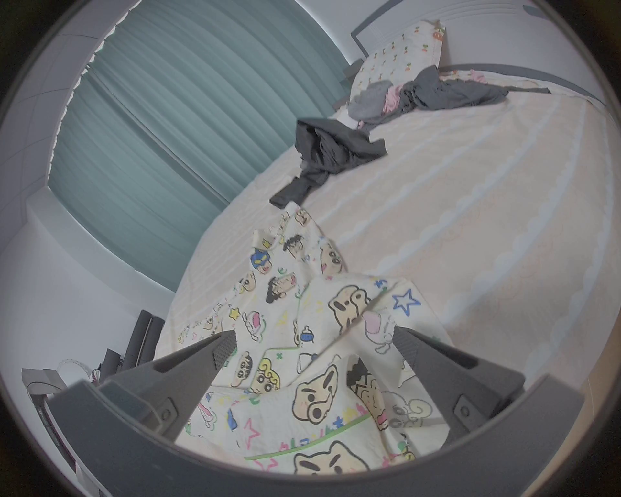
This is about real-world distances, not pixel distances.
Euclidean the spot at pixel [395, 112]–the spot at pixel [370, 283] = 517 millimeters.
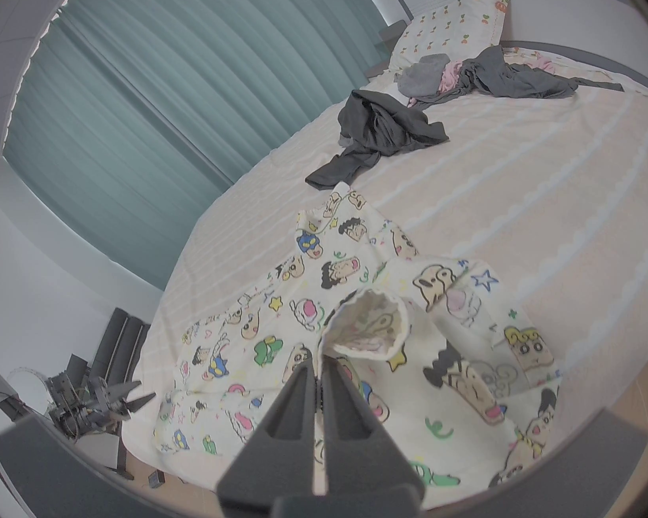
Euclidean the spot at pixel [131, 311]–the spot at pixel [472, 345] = 2612 millimeters.
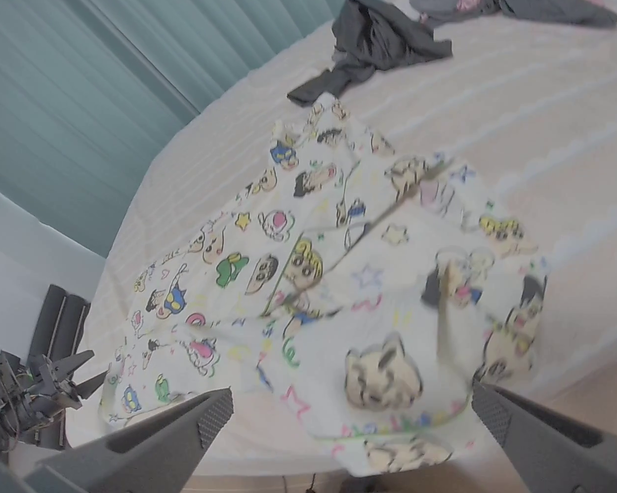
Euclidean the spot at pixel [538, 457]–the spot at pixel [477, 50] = 512 millimeters.
